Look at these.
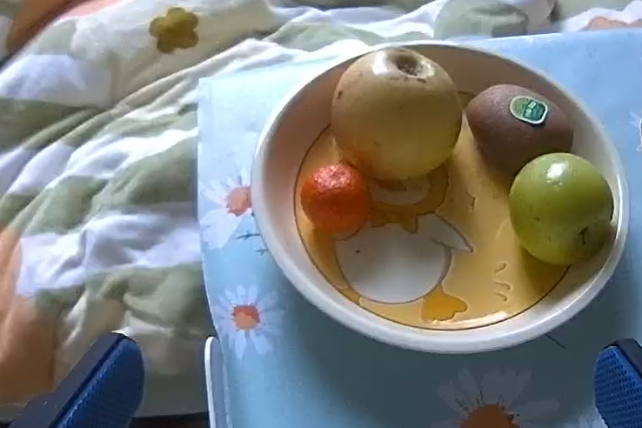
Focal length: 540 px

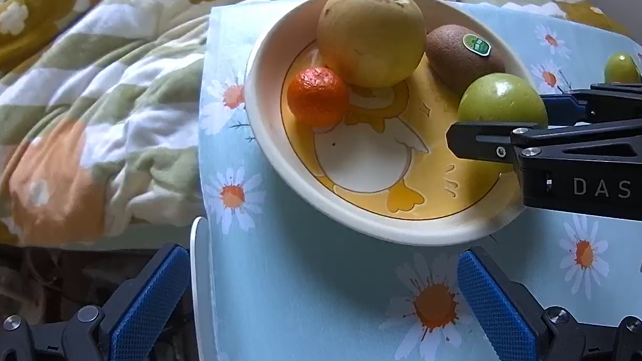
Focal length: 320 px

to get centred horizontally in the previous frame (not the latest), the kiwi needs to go left.
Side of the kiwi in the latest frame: right.
